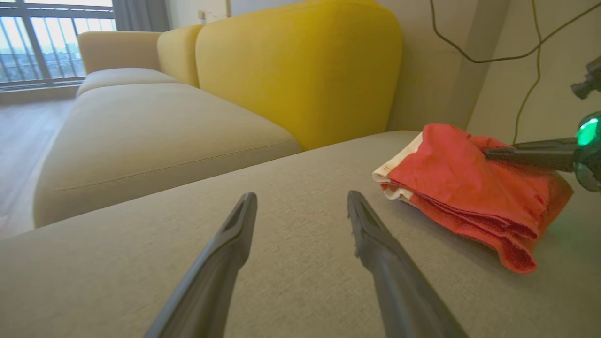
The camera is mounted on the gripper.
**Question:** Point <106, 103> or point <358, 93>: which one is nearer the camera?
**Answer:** Of point <106, 103> and point <358, 93>, the one in front from the camera's view is point <358, 93>.

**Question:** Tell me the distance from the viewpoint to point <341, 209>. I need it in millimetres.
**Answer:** Point <341, 209> has a depth from the camera of 257 millimetres.

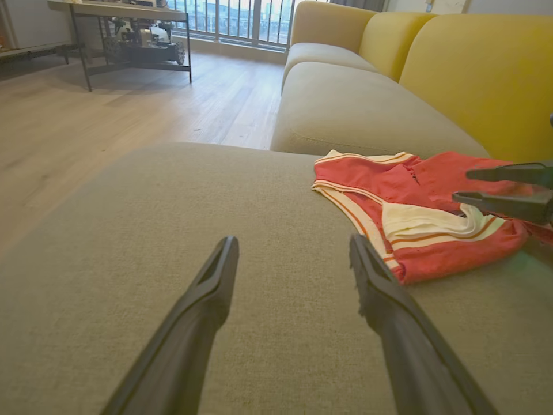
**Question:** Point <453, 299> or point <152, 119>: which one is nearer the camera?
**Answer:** Of point <453, 299> and point <152, 119>, the one in front from the camera's view is point <453, 299>.

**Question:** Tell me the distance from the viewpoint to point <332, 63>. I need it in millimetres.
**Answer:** Point <332, 63> has a depth from the camera of 1614 millimetres.

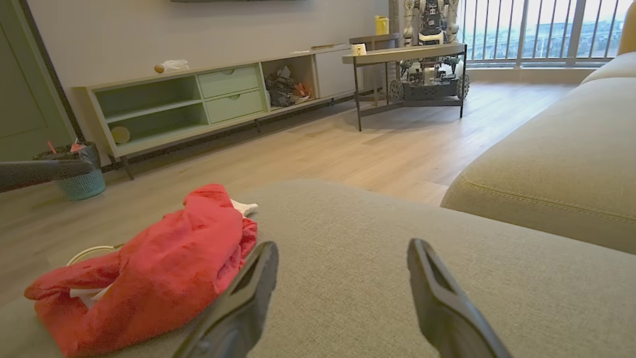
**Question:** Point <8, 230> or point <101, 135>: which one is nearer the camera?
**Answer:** Of point <8, 230> and point <101, 135>, the one in front from the camera's view is point <8, 230>.

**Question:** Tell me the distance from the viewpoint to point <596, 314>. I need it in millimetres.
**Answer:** Point <596, 314> has a depth from the camera of 193 millimetres.

